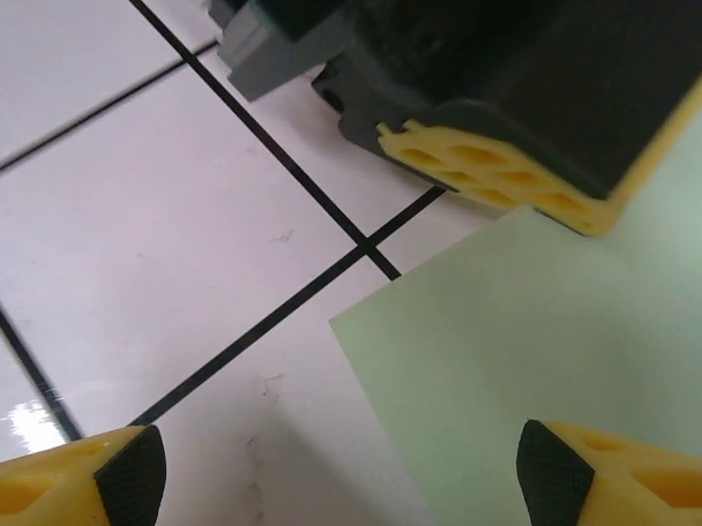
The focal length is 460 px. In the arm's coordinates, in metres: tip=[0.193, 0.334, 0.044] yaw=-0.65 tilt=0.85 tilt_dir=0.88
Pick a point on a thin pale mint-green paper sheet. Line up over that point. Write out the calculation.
Thin pale mint-green paper sheet: at (538, 322)
Where the gripper would land: (337, 454)
Gap right in the picture ≈ 0.063 m
Gap up in the picture ≈ 0.036 m
Picture right, in the arm's axes = (cos(yaw), sin(yaw)) = (cos(-0.65), sin(-0.65)) = (0.796, -0.605)
Picture up, in the arm's axes = (-sin(yaw), cos(yaw)) = (0.605, 0.796)
Move = gap right * picture right + gap up * picture up = 0.063 * (0.796, -0.605) + 0.036 * (0.605, 0.796) = (0.072, -0.009) m
Goal = tip + move = (0.193, 0.334) + (0.072, -0.009) = (0.265, 0.325) m
Distance to move = sqrt(0.072^2 + (-0.009)^2) = 0.073 m
Lined up before the move (within 0.02 m)? 0.073 >= 0.02, so no
